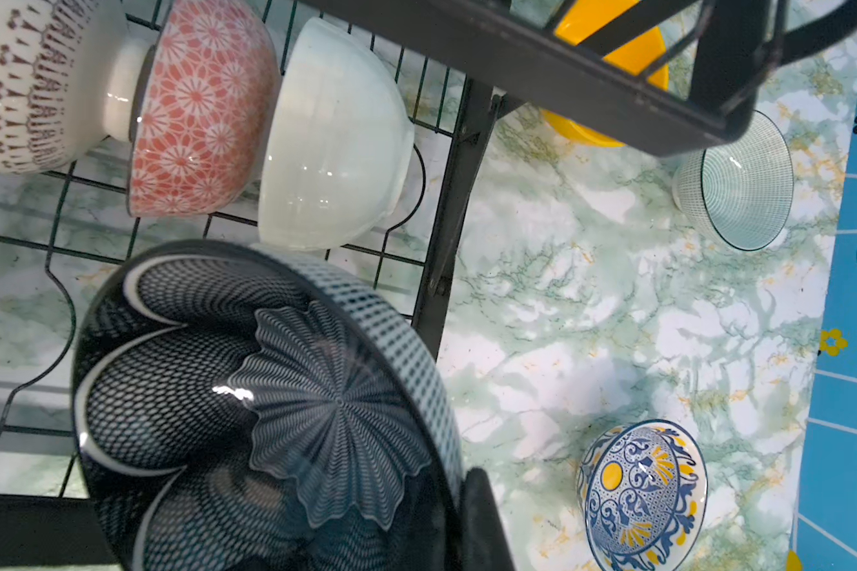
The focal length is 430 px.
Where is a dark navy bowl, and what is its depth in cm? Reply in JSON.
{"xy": [260, 409], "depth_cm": 15.1}
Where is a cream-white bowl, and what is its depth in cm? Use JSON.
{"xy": [333, 140], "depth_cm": 19.6}
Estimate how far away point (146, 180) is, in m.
0.19
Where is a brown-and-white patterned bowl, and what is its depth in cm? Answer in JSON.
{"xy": [5, 40], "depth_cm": 16.1}
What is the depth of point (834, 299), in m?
0.53
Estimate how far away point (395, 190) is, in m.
0.24
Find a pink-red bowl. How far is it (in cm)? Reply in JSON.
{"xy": [201, 94], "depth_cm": 17.8}
